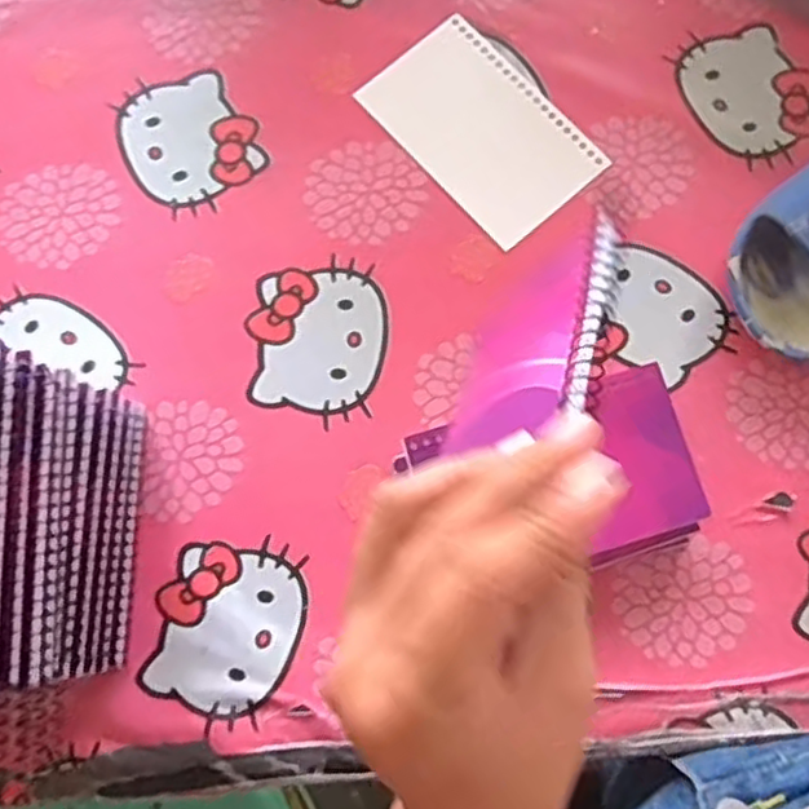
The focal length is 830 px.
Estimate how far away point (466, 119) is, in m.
0.47
